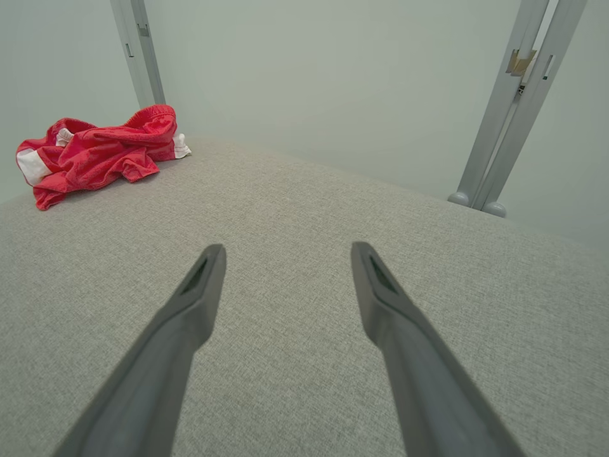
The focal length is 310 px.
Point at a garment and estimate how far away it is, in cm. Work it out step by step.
Pixel: (72, 160)
Edges: (23, 173), (176, 125)
Span in pixels = √((176 − 23)² + (173 − 125)²) = 160 px
True span ≈ 20.8 cm
Depth = focal length × true span ÷ span in pixels = 310 × 20.8 ÷ 160 = 40.3 cm
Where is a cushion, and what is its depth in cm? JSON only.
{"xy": [15, 311], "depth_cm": 26.6}
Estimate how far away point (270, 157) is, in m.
0.495
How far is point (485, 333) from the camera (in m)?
0.222
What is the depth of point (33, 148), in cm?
41.8
